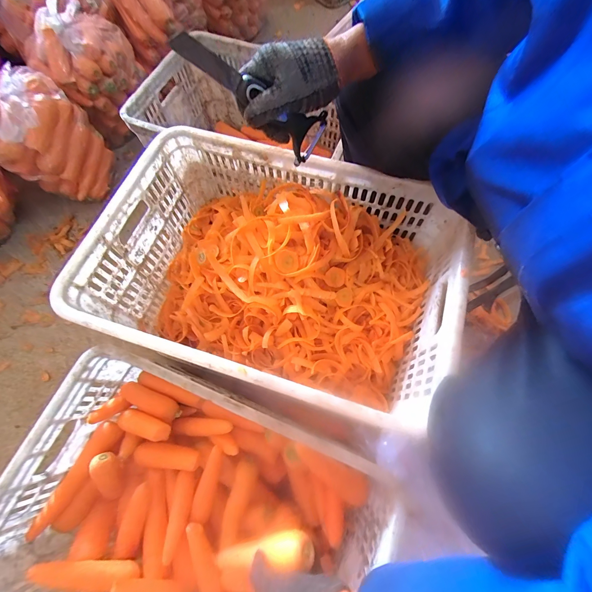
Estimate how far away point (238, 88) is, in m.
0.322
